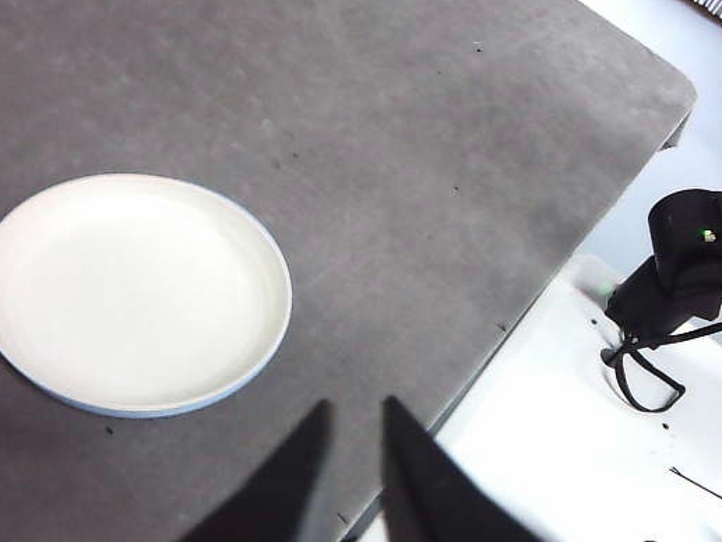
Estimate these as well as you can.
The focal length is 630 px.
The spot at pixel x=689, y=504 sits 49.8 cm from the camera.
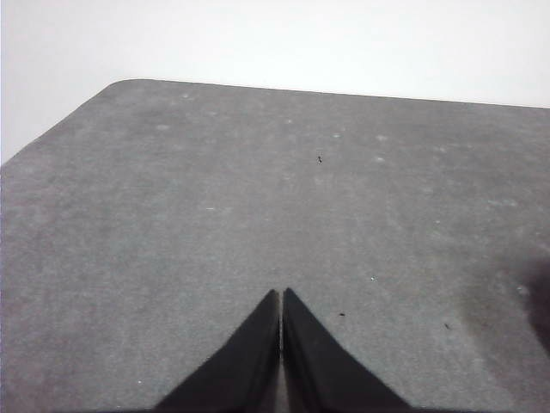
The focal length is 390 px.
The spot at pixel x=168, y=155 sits 46.6 cm from the camera.
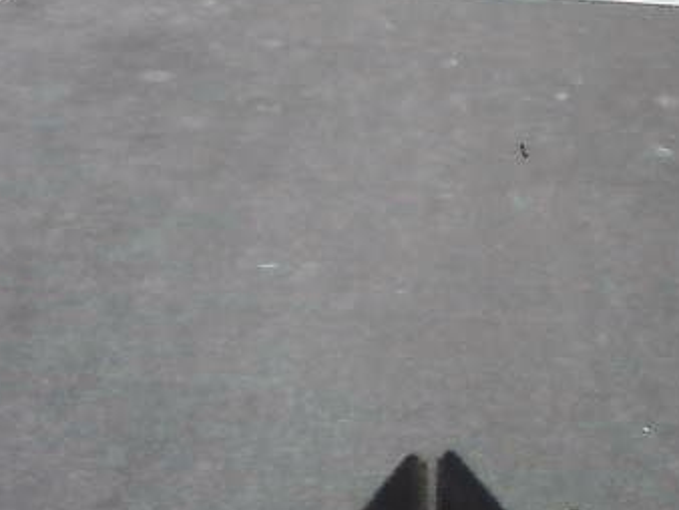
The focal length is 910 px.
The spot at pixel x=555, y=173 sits 45.6 cm from the camera.
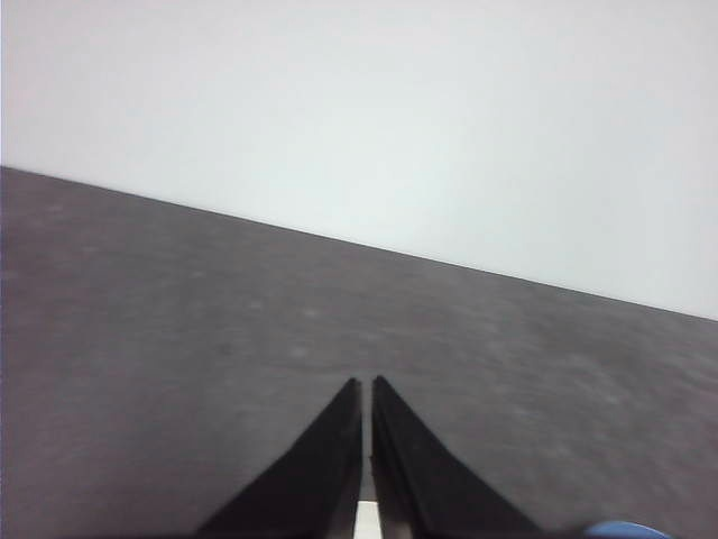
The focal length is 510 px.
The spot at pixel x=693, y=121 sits 80.8 cm from the camera.
